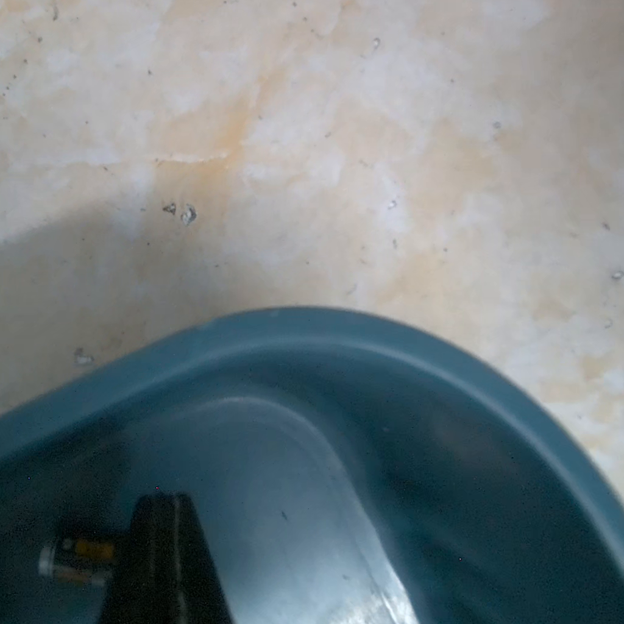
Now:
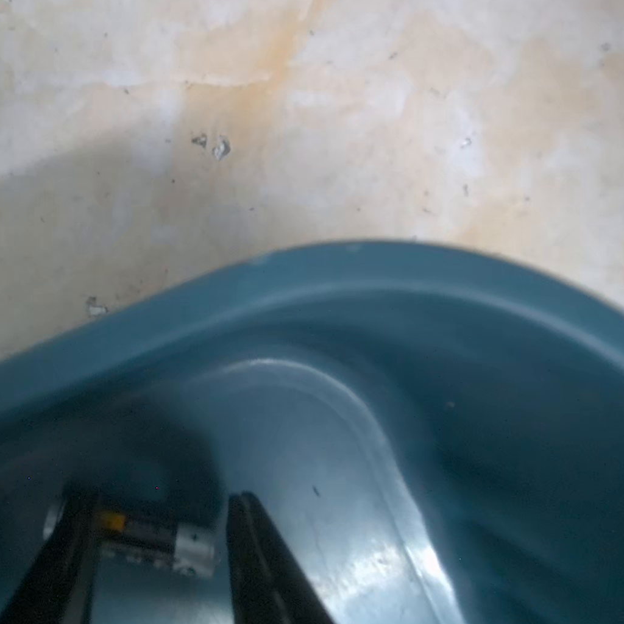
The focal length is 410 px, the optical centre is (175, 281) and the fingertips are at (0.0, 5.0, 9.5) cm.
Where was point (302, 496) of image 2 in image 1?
[272, 521]
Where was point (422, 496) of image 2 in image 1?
[375, 515]
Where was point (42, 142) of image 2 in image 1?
[33, 213]
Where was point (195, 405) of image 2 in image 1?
[171, 442]
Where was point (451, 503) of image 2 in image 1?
[399, 518]
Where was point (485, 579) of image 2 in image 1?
[433, 586]
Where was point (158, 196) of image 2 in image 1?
[136, 257]
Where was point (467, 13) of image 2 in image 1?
[385, 99]
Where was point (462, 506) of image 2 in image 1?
[407, 521]
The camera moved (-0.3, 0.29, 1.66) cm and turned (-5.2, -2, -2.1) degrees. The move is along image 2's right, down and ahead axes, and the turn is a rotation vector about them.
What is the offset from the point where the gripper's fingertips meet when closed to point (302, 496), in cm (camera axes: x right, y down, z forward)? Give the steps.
In image 1: (272, 521)
Lens distortion: small
With the camera's turn undone = (272, 521) rotated by (5.2, 2, 2.1) degrees = (274, 479)
Shift in x = 274 − 302 = -28 px
Pixels from centre = 274 − 175 = 99 px
Depth = (focal length × move right − pixels from centre × move ahead) ÷ shift = (410 × (-0.3) − 99 × 1.66) ÷ (-28) = (-123 − 164.34) ÷ (-28) = -287.34 ÷ (-28) = 10.3 cm
Right of the camera ≈ 3.2 cm
Down from the camera ≈ 5.0 cm
Offset = (right, down, depth) − fingertips = (3.2, 5.0, 10.3) − (0.0, 5.0, 9.5) = (3.2, 0.0, 0.8) cm
Between the fingers? maybe
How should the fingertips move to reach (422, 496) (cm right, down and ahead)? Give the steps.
In image 1: (375, 515)
Lens distortion: small
With the camera's turn undone = (375, 515) rotated by (5.2, 2, 2.1) degrees = (375, 478)
Shift in x = 375 − 422 = -47 px
Pixels from centre = 375 − 175 = 200 px
Depth = (focal length × move right − pixels from centre × move ahead) ÷ shift = (410 × (-0.3) − 200 × 1.66) ÷ (-47) = (-123 − 332) ÷ (-47) = -455 ÷ (-47) = 9.7 cm
Right of the camera ≈ 5.9 cm
Down from the camera ≈ 4.8 cm
Offset = (right, down, depth) − fingertips = (5.9, 4.8, 9.7) − (0.0, 5.0, 9.5) = (5.9, -0.2, 0.2) cm
Between the fingers? no
